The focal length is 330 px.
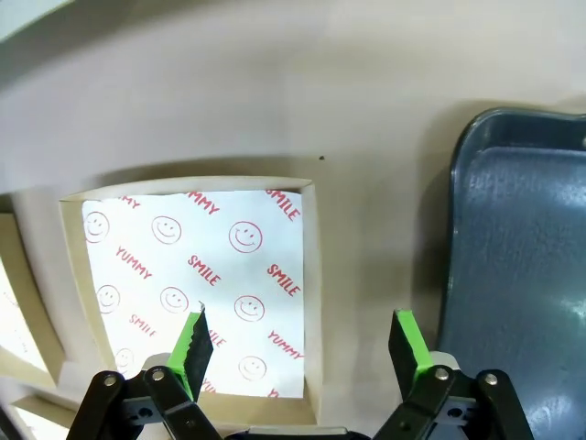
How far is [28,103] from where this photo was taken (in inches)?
6.18

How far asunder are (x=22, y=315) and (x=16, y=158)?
11.1cm

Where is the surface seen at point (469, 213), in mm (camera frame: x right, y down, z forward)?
(92, -8, 159)

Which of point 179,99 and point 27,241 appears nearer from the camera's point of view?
point 179,99

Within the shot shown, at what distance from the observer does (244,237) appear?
174mm

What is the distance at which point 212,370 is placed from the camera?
0.202m

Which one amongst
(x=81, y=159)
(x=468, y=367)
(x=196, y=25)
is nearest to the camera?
(x=196, y=25)

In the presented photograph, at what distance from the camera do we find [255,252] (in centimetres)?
17.6

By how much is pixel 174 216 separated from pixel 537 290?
22.5 cm

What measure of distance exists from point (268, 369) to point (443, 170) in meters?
0.157

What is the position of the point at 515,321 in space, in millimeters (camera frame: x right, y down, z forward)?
(143, 60, 176)

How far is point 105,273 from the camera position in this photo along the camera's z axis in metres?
0.185

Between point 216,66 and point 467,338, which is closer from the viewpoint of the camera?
point 216,66

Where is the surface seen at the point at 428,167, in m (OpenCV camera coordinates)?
(0.068, -0.031, 0.158)

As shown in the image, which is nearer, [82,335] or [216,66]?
[216,66]

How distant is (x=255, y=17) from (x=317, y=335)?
0.175 m

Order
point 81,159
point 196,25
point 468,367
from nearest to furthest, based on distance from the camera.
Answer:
1. point 196,25
2. point 81,159
3. point 468,367

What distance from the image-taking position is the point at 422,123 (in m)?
0.152

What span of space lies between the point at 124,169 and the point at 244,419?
0.169m

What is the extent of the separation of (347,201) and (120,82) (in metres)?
0.140

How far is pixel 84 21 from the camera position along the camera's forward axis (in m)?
0.142

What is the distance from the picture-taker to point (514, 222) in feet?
0.521

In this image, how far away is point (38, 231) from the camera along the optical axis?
18.2 cm
